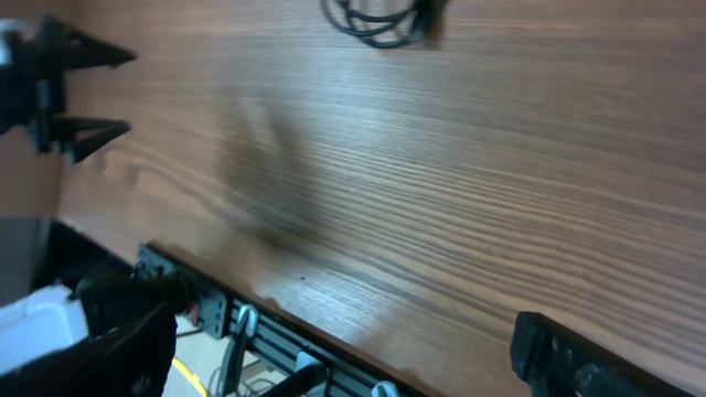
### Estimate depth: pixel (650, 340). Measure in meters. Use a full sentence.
From the lens, pixel (650, 340) is about 0.265 m away.

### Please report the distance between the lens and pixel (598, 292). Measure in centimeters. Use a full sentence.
Pixel (598, 292) has a depth from the camera of 28.2 cm.

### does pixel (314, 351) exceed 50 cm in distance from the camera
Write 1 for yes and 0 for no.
0

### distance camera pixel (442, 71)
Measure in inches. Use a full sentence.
Pixel (442, 71) is at a depth of 13.6 in.

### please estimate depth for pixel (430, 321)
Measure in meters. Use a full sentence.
The estimated depth of pixel (430, 321) from the camera is 0.355 m.

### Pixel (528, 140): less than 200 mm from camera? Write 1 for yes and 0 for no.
0

